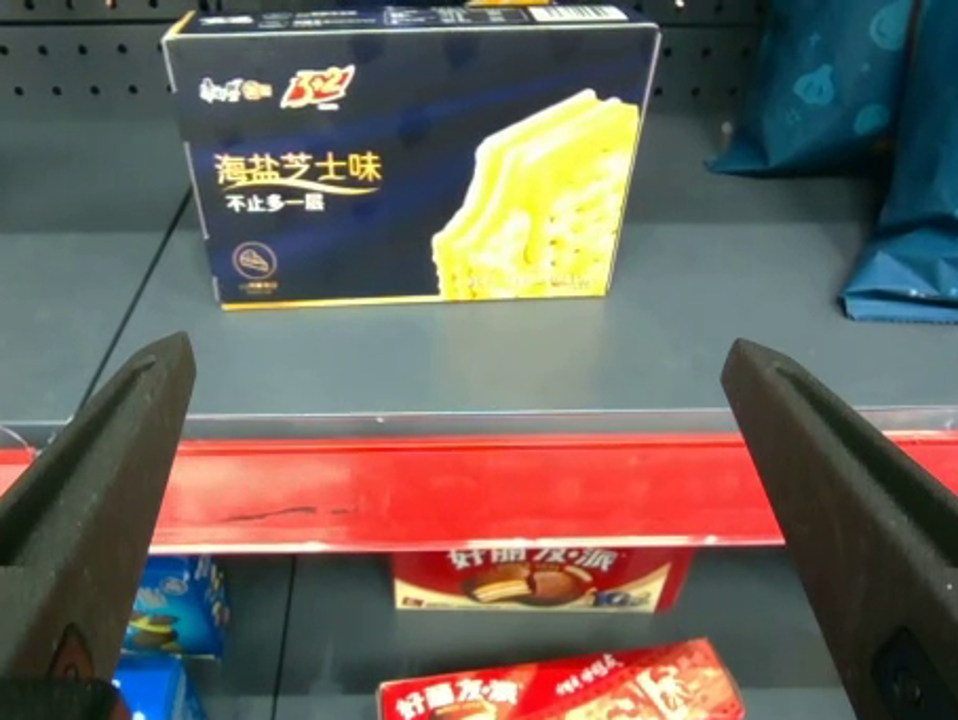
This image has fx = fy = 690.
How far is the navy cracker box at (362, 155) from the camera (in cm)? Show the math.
Real size ≈ 18.4 cm
Endpoints: (190, 161), (635, 147)
Size in the image = √((635 − 190)² + (161 − 147)²) = 445 px
Depth = focal length × real size ÷ size in the image = 690 × 18.4 ÷ 445 = 28.5 cm
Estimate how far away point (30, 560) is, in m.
0.077
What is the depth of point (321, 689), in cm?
63.4
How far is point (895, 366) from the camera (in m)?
0.277
